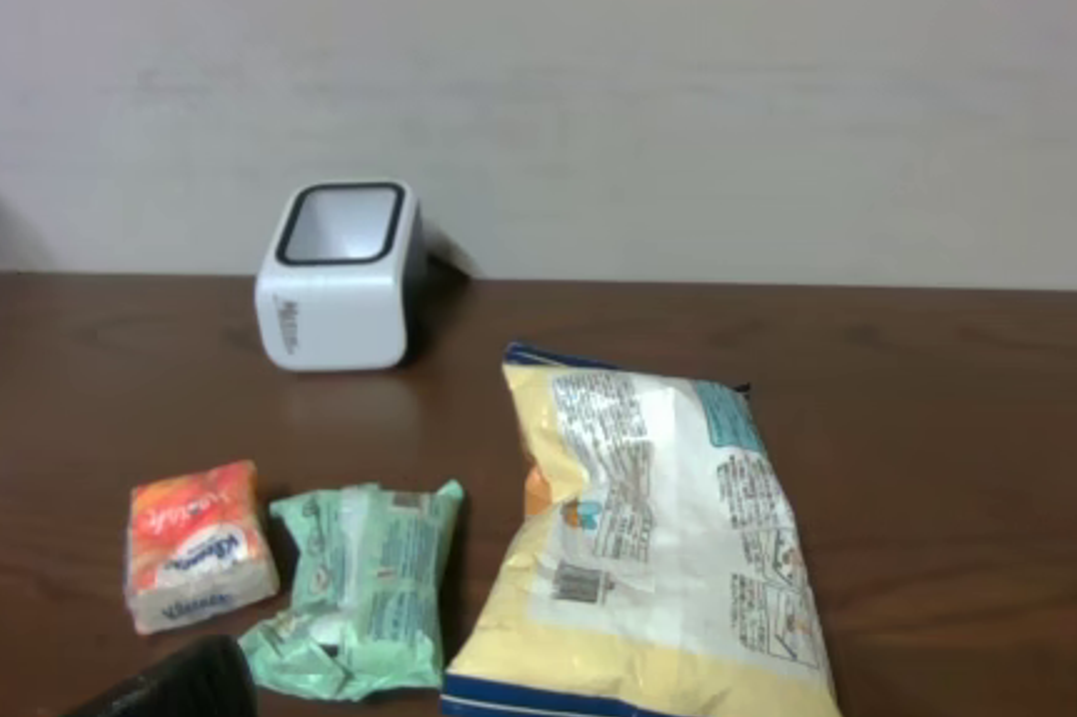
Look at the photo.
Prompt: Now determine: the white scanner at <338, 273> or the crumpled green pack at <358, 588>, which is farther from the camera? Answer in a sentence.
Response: The white scanner is more distant.

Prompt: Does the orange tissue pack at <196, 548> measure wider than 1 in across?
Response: yes

